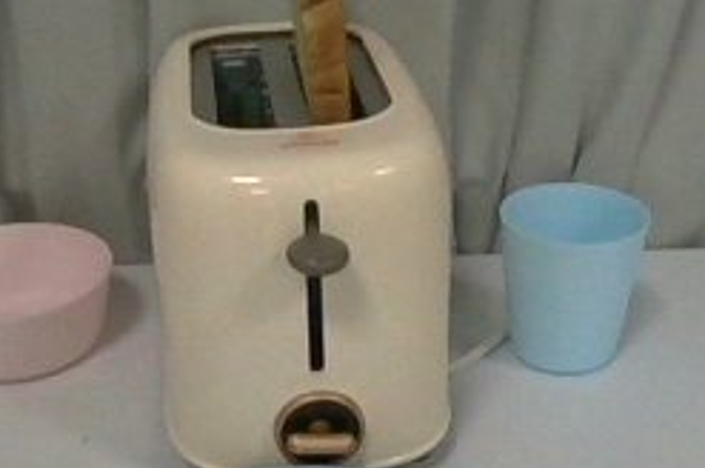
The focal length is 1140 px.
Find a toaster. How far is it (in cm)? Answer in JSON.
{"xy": [301, 235], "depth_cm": 45.4}
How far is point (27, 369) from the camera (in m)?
0.608
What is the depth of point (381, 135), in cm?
47.1
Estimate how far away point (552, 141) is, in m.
0.669
